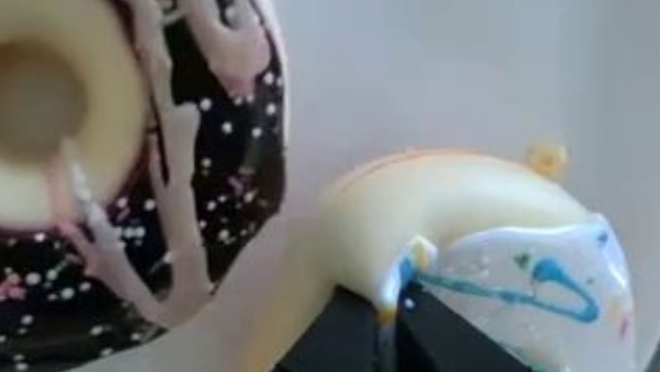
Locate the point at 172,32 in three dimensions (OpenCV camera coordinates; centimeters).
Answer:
(-2.2, -2.1, 9.1)

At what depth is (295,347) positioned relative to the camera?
0.078m

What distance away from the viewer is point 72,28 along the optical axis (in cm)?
8.9

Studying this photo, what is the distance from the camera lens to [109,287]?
9.3 cm

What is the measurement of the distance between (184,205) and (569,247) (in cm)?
6.3

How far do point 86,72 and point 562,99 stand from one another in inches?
4.08

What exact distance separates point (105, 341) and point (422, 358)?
0.047m

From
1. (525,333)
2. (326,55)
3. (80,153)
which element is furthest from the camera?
(326,55)

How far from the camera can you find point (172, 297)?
0.098m

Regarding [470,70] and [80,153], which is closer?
[80,153]

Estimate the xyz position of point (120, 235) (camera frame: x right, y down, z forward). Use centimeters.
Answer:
(-2.9, 0.7, 9.3)

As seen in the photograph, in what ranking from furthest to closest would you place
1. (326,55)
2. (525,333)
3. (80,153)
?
1. (326,55)
2. (525,333)
3. (80,153)

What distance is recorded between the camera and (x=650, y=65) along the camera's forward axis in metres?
0.149

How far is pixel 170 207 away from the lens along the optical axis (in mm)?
94

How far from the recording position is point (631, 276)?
0.512 feet

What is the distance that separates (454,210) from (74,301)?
0.198 feet

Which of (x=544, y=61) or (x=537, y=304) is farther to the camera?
(x=544, y=61)

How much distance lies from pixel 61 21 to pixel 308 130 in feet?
0.187

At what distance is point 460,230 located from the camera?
0.361 feet

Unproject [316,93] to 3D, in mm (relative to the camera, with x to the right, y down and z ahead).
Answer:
(-3, -18, 134)

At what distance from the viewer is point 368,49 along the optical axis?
13.7 centimetres

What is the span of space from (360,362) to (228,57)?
0.046 meters

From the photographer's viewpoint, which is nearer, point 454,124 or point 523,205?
point 523,205
